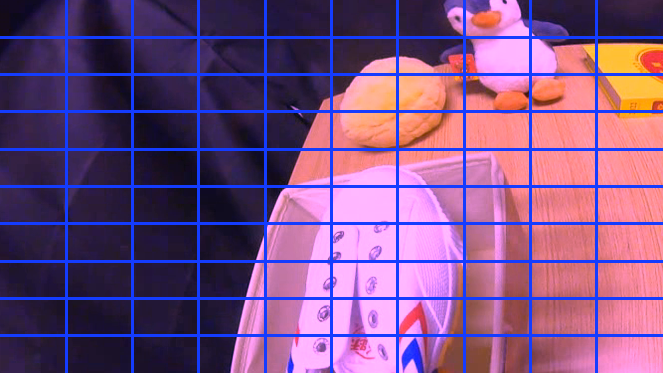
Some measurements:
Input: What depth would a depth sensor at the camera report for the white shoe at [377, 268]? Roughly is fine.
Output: 152mm
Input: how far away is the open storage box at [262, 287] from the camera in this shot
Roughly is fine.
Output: 243mm
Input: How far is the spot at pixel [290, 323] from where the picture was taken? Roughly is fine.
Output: 249mm
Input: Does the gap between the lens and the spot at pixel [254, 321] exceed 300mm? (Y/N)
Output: N
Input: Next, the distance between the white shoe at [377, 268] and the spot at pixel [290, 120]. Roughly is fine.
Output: 839mm
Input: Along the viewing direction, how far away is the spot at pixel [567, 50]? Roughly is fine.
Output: 420mm
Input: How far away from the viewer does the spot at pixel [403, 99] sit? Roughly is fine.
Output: 406mm
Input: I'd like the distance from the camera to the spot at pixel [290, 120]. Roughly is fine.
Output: 935mm
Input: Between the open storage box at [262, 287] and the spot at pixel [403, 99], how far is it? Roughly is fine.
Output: 309mm
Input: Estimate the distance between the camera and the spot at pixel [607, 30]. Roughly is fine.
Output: 399mm
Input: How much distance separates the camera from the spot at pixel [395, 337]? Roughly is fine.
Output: 122mm
